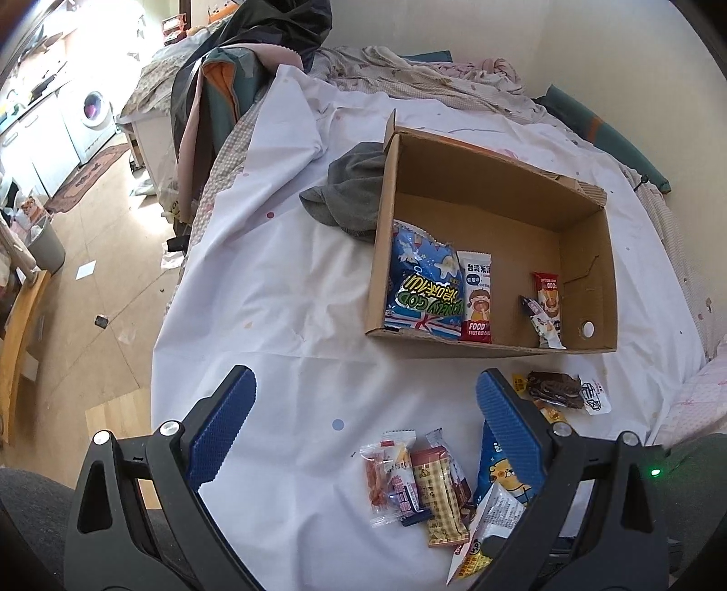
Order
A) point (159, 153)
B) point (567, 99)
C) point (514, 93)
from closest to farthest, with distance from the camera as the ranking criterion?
point (159, 153) < point (514, 93) < point (567, 99)

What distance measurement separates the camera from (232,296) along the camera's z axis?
0.933ft

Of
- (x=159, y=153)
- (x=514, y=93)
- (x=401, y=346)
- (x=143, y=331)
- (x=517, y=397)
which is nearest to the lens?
(x=517, y=397)

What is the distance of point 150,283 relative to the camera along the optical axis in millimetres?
793

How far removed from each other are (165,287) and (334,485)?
35.88 inches

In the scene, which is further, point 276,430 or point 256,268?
point 256,268

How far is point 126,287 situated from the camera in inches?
30.20

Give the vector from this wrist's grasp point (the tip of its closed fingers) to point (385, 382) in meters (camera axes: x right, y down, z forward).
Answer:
(0.019, 0.050, 0.122)

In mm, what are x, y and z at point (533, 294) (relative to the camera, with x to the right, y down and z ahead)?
(218, 4, 317)

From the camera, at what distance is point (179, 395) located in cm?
22.1

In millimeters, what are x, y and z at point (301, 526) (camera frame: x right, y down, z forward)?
(-48, 175, 150)

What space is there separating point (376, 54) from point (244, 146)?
1005 mm

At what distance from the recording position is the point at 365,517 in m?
0.177

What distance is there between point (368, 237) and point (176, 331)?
9.78 inches

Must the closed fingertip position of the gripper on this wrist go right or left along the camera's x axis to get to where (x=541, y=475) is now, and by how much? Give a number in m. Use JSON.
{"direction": "right", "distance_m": 0.048}

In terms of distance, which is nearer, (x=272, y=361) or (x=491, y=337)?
(x=272, y=361)

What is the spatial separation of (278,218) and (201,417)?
0.307m

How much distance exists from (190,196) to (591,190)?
0.686 m

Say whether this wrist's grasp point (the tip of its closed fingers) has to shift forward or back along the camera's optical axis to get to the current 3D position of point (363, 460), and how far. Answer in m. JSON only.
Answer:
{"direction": "forward", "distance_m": 0.081}

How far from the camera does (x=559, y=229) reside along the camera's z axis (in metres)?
0.332

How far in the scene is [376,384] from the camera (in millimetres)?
250

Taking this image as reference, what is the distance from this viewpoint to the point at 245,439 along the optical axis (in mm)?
202

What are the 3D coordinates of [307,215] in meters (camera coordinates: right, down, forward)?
(-0.075, -0.099, 0.353)

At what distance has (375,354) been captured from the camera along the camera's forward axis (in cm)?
26.8

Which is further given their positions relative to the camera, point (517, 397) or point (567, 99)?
point (567, 99)

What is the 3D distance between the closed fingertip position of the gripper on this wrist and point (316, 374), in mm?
130

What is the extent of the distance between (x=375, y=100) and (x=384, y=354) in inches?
27.72
